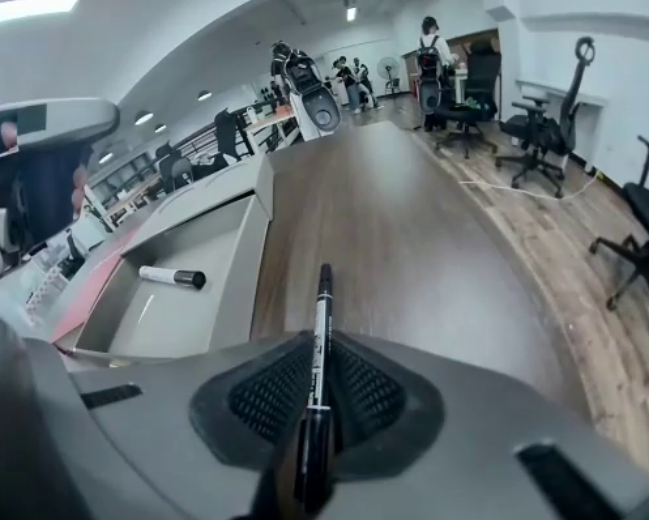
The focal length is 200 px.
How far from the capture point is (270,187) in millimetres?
292

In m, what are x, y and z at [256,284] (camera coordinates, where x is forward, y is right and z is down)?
(0.170, -0.060, 0.022)

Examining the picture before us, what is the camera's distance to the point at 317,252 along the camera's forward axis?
179 mm

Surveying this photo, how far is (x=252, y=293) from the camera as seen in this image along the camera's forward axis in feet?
0.527

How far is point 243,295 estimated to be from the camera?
145 millimetres

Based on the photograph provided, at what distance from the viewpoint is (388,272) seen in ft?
0.477

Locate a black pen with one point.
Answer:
(319,361)

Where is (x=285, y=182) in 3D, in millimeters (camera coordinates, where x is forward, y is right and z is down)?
(315, -67, -131)

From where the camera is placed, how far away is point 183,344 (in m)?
0.142

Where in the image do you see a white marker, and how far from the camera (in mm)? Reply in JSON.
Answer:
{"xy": [171, 278], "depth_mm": 184}

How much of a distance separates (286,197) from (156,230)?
0.188m

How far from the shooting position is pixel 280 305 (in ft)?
0.502

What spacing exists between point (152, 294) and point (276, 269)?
171mm

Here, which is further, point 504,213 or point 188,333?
point 504,213

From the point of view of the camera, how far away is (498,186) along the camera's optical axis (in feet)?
3.823

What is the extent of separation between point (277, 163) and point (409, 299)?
0.407m

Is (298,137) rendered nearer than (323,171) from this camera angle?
No

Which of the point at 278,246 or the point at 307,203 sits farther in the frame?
the point at 307,203

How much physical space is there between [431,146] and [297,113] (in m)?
1.509

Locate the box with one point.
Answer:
(129, 328)
